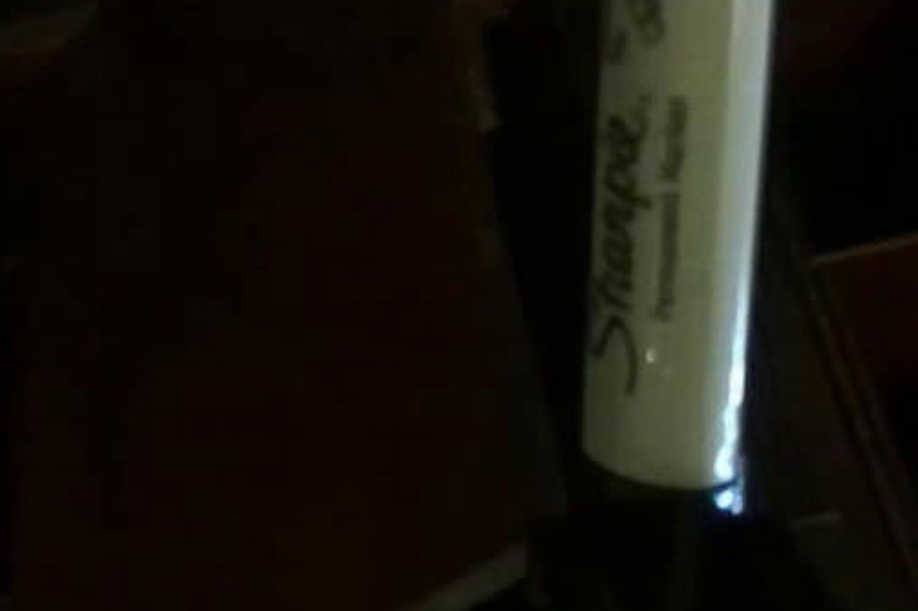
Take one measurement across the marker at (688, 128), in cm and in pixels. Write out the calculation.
Actual size ~ 1.8 cm
Edge pixels: (597, 123), (765, 134)
Apparent size = sqrt((765 - 597)**2 + (134 - 123)**2) = 168 px
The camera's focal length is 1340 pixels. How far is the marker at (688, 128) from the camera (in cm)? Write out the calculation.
Distance from the camera = focal length * actual size / apparent size = 1340 * 1.8 / 168 = 14.4 cm
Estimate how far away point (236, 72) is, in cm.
32.5
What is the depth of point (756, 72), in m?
0.140
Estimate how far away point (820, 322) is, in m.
0.314
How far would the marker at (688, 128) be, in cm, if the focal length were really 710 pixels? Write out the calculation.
Distance from the camera = focal length * actual size / apparent size = 710 * 1.8 / 168 = 7.6 cm
